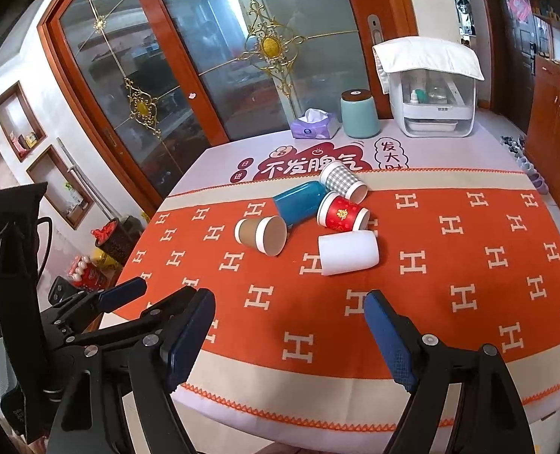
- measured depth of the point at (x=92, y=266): 48.1in
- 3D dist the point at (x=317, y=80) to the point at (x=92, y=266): 68.9in
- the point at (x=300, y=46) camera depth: 24.9in
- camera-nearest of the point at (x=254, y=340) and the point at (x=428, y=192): the point at (x=254, y=340)
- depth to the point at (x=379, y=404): 8.9in
